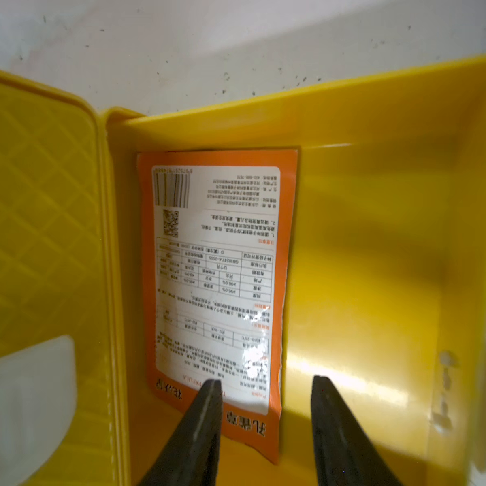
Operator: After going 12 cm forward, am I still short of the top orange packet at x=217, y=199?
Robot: No.
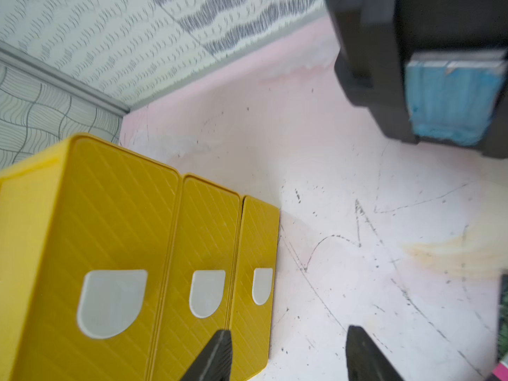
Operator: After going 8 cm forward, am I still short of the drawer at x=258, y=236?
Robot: Yes.
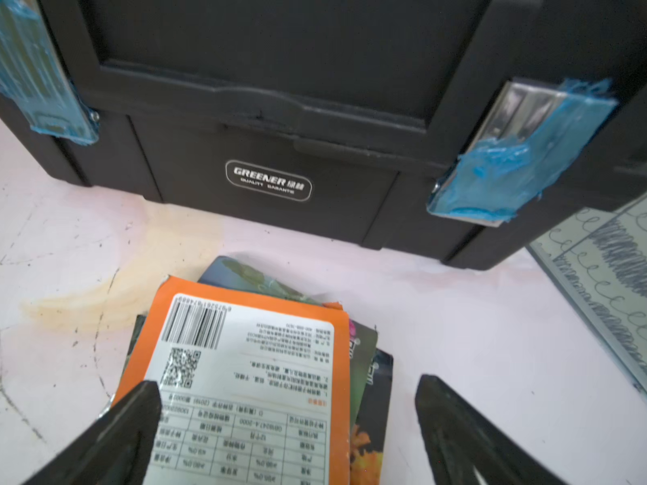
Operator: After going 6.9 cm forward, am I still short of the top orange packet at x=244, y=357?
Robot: No.
